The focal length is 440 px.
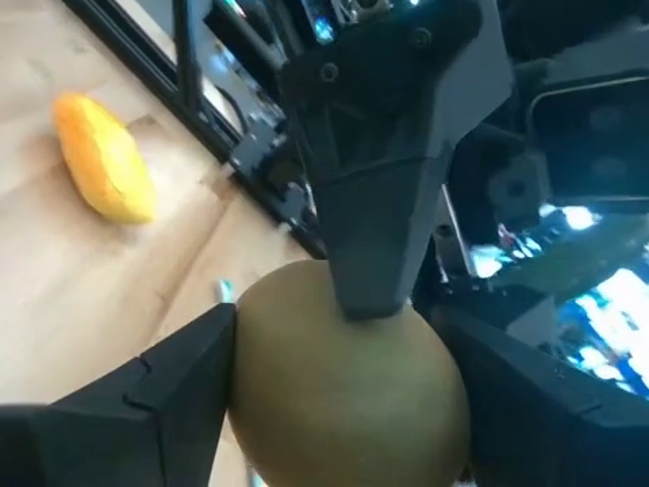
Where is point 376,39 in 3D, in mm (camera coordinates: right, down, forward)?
(14, -54, 116)

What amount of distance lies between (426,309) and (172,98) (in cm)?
46.6

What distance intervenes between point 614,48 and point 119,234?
0.336 metres

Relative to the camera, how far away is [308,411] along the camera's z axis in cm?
7.7

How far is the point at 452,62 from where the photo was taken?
11.0 centimetres

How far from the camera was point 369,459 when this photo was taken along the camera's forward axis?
75 mm

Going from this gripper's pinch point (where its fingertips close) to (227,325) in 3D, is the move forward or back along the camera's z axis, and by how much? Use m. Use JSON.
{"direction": "back", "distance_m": 0.018}

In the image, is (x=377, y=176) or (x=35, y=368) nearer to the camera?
(x=377, y=176)

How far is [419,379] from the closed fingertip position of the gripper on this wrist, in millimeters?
32

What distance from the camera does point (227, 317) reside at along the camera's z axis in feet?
0.310

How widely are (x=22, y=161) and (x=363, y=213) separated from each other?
31.8 cm

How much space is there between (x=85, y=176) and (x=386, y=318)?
12.26 inches

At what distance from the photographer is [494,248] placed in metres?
0.175

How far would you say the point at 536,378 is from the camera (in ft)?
0.229

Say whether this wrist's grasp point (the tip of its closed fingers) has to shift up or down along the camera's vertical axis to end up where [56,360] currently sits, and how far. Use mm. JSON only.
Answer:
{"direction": "down", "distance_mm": 51}

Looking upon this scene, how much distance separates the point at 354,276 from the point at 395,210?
0.057ft

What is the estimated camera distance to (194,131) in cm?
54.4

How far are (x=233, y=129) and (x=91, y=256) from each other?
1.092 feet

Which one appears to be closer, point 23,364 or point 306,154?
point 306,154

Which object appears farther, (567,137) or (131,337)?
(131,337)

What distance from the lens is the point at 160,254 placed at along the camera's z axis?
37.4cm

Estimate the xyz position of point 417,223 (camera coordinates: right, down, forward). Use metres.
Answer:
(0.019, -0.004, 0.094)

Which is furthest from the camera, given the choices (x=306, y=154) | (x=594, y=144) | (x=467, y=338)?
(x=594, y=144)

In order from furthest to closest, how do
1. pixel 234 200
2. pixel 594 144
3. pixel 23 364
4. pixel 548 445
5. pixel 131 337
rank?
1. pixel 234 200
2. pixel 131 337
3. pixel 23 364
4. pixel 594 144
5. pixel 548 445

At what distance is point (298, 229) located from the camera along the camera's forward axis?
1.991 ft

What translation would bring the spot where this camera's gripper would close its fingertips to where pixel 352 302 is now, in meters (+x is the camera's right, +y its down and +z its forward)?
(0.000, -0.008, -0.023)

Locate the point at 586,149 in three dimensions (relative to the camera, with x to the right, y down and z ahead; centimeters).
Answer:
(9.1, -3.3, 15.6)
